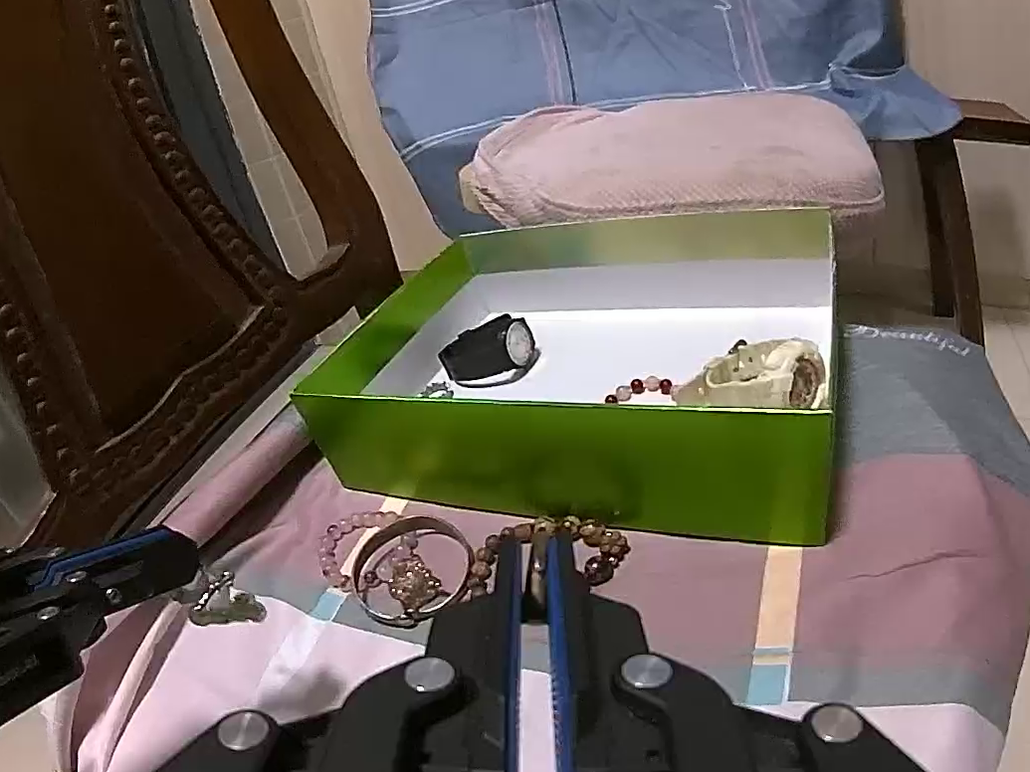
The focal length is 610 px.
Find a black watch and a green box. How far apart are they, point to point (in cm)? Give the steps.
Black watch: pixel (495, 350), depth ≈ 39.8 cm
Green box: pixel (705, 472), depth ≈ 23.3 cm
Gap in the image plane ≈ 11.1 cm
Depth gap = 39.8 - 23.3 = 16.5 cm
Total distance = √(gap in the image plane² + depth gap²) = √(11.1² + 16.5²) = 19.9 cm
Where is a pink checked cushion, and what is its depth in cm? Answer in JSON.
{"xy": [737, 148], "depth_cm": 46.8}
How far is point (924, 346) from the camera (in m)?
0.32
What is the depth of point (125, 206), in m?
0.29
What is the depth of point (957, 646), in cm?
17.5
